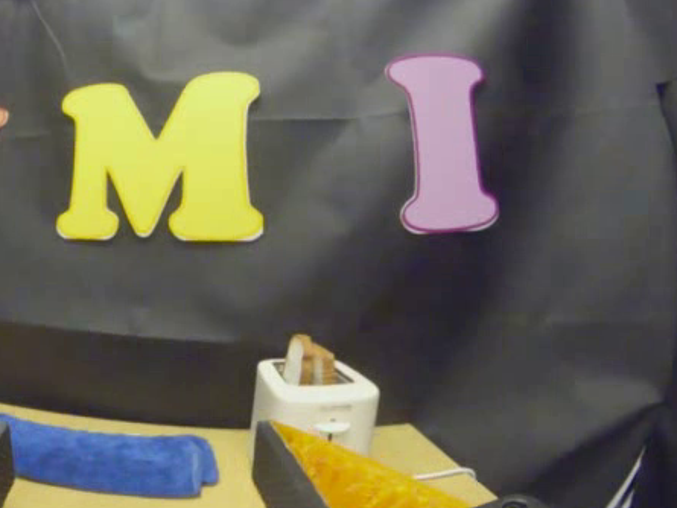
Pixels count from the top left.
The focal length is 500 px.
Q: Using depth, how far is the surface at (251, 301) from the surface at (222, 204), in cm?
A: 17
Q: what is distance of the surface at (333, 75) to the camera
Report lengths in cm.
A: 75
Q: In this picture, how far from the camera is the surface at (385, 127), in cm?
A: 72
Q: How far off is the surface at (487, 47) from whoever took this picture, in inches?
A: 29
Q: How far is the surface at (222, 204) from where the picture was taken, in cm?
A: 72
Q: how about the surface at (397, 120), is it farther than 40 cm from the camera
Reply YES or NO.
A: YES.
